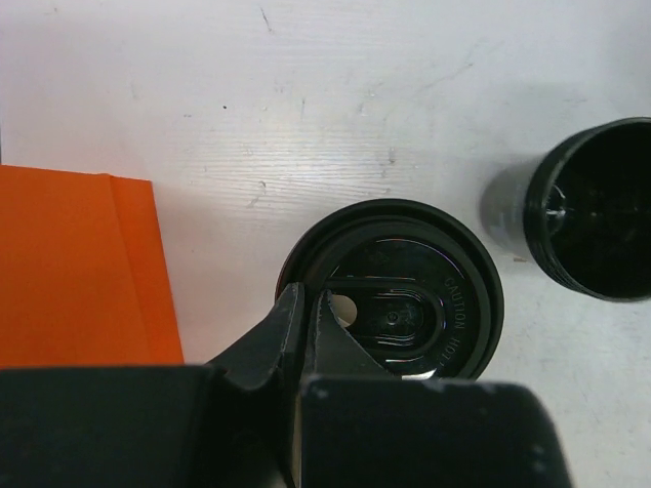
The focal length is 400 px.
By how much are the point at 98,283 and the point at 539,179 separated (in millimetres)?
230

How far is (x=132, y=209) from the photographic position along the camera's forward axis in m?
0.263

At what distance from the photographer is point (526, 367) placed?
1.038 feet

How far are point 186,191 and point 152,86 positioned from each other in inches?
3.08

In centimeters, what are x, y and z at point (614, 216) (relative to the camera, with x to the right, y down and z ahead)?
(17.7, -1.7, 24.6)

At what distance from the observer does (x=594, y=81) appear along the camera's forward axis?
0.967 ft

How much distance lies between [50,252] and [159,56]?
0.178 m

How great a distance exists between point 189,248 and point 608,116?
327 mm

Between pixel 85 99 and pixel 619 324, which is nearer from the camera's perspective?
pixel 85 99

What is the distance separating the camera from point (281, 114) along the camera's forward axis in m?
0.294

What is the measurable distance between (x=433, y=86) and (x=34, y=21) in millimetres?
288

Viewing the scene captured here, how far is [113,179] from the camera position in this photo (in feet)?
0.807

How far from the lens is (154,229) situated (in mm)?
293

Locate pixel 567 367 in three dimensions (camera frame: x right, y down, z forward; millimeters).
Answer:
(192, 98, 317)

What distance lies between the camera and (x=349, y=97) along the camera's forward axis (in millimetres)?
293

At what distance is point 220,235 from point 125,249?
0.239 feet

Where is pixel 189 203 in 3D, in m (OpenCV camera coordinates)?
(-0.101, -0.030, 0.299)

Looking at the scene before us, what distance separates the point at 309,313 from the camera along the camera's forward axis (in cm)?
12.0

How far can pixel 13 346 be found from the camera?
147mm

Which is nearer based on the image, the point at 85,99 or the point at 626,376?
the point at 85,99
